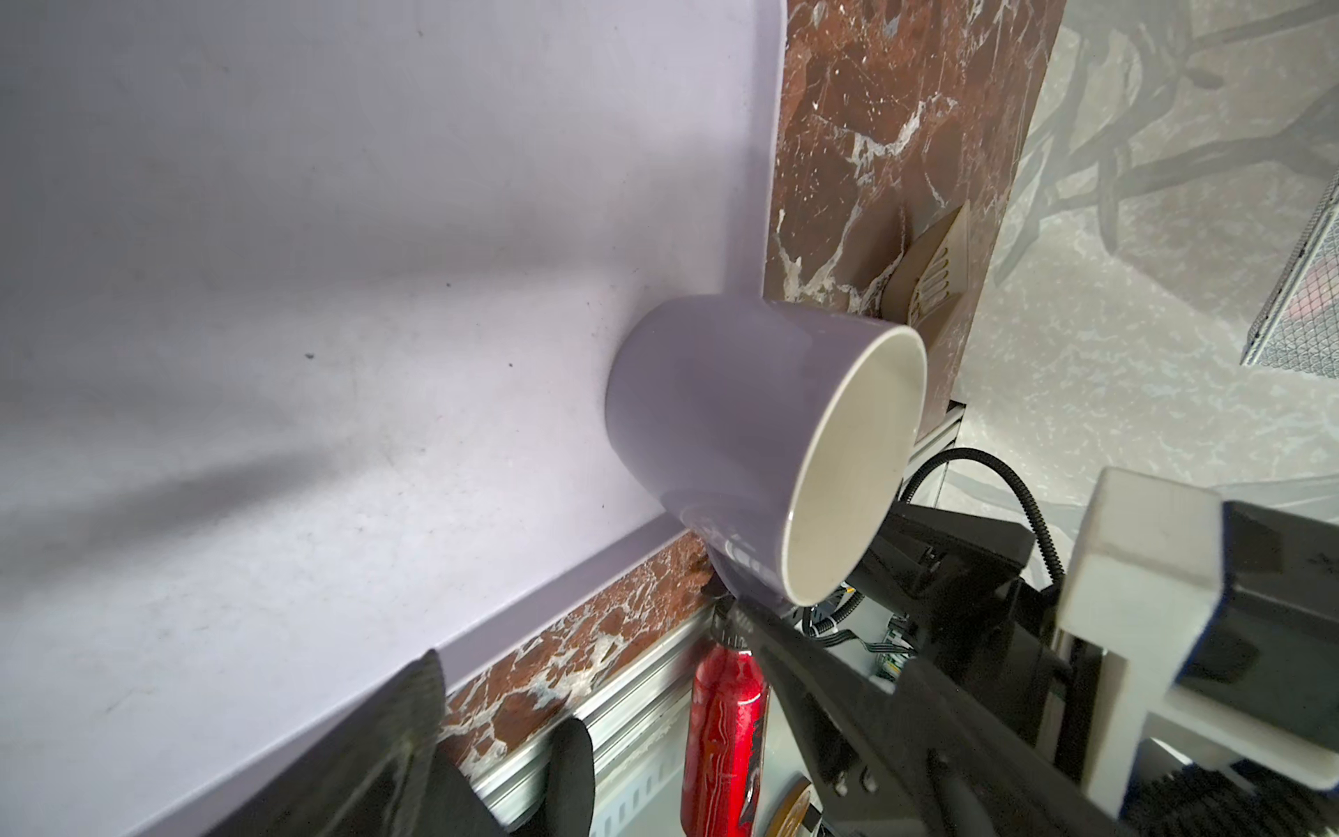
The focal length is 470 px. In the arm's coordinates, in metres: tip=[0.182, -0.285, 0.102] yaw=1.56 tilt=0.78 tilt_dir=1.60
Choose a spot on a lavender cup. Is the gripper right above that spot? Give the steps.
Lavender cup: at (764, 399)
Going straight down, the gripper lands at: (466, 495)
Gap right in the picture: about 0.058 m
Gap up in the picture: about 0.036 m
Picture right, in the arm's axes = (cos(yaw), sin(yaw)) = (cos(1.56), sin(1.56)) = (0.011, 1.000)
Picture up, in the arm's axes = (-sin(yaw), cos(yaw)) = (-1.000, 0.011)
Move = gap right * picture right + gap up * picture up = 0.058 * (0.011, 1.000) + 0.036 * (-1.000, 0.011) = (-0.035, 0.058) m
Target = tip + move = (0.182, -0.285) + (-0.035, 0.058) = (0.147, -0.227) m
Length of the move = sqrt((-0.035)^2 + 0.058^2) = 0.068 m
Lined up (within 0.02 m)? 0.068 >= 0.02, so no
